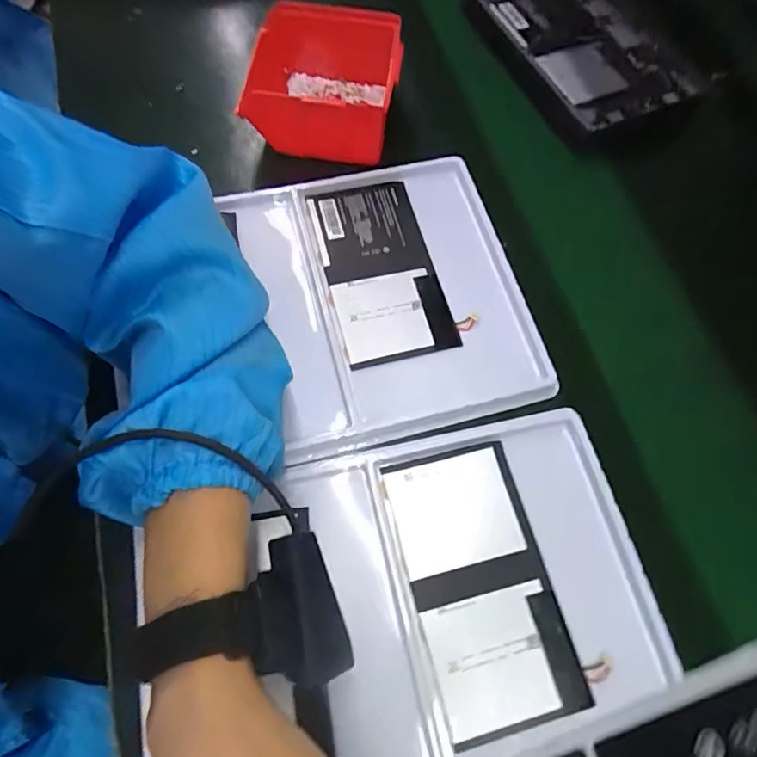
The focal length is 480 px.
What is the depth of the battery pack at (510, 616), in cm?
31.7
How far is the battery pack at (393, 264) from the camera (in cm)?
41.2
